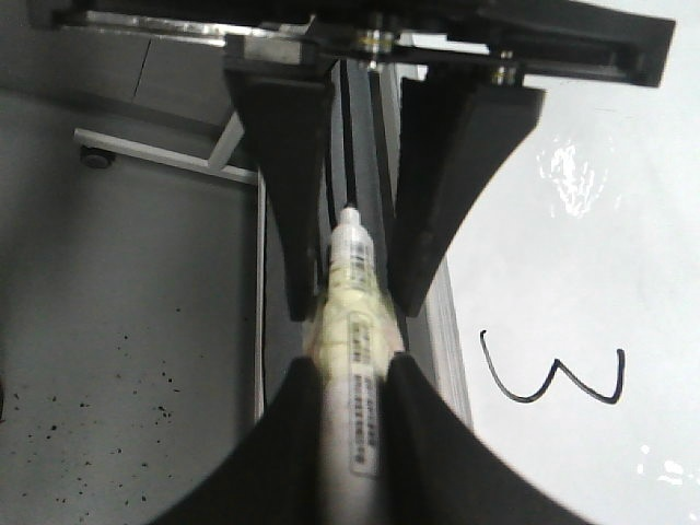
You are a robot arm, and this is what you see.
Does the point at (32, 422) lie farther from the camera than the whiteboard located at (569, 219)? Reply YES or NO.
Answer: YES
